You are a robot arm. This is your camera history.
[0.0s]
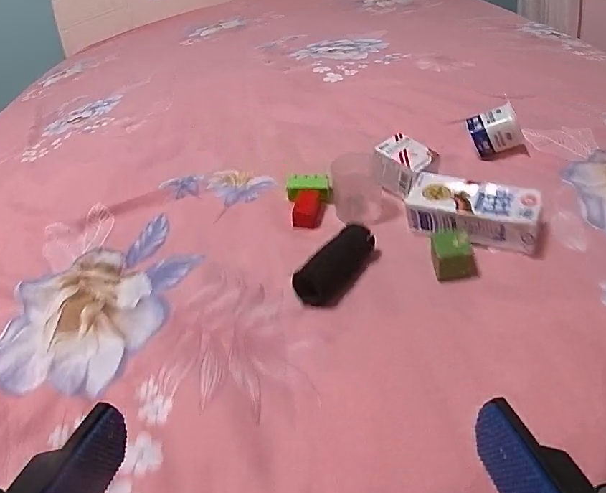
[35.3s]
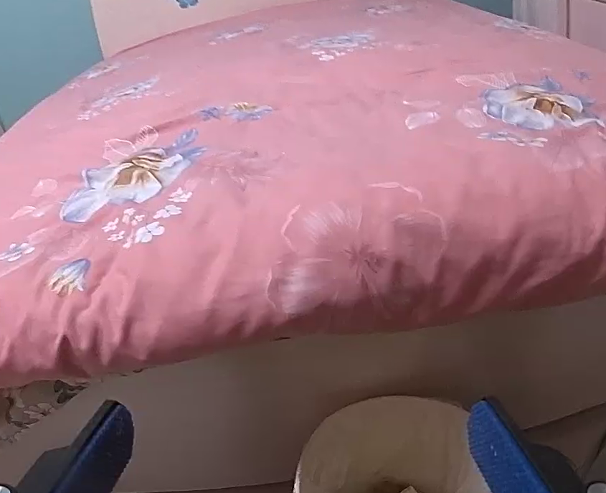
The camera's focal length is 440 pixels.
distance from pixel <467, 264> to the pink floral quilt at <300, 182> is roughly 17.6 cm
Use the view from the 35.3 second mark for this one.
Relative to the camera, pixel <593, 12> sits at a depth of 149.5 cm.
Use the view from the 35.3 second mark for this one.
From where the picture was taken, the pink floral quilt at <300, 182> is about 42.4 cm away.
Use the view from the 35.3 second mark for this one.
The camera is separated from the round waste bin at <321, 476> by 50.6 cm.
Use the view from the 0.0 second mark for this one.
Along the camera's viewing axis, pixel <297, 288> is 33.3 cm out.
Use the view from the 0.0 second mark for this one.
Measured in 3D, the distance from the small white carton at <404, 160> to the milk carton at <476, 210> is 9.8 cm.
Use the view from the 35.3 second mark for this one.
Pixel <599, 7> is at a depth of 143.7 cm.
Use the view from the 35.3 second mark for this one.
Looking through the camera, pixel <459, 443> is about 49.7 cm away.
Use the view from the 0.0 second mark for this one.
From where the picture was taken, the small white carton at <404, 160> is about 41.8 cm away.
